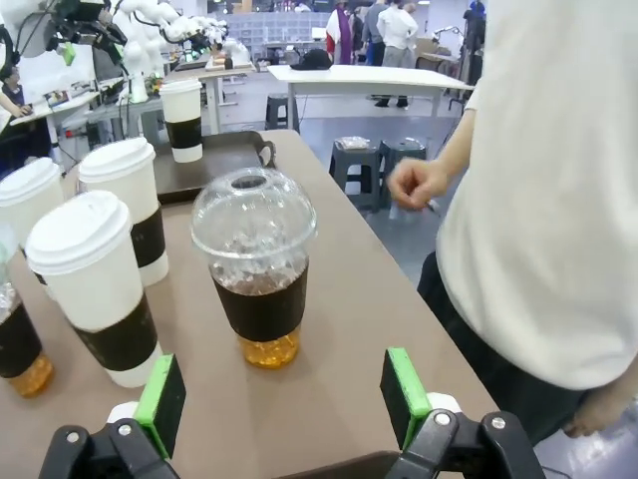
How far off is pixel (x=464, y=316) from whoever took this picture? roughly 43.4 centimetres
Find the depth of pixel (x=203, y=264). roughly 45.0 centimetres
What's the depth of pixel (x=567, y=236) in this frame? roughly 28.6 centimetres
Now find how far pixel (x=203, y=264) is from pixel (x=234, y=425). roughly 23.3 centimetres
